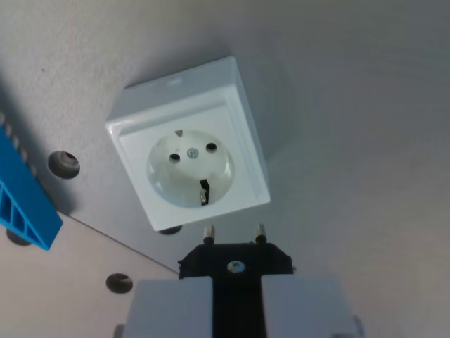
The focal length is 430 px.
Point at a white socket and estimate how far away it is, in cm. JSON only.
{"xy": [181, 129], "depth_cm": 19.0}
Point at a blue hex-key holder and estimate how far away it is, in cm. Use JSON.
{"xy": [29, 214], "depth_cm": 23.0}
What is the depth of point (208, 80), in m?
0.197
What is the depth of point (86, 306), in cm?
29.9
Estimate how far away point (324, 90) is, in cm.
22.9
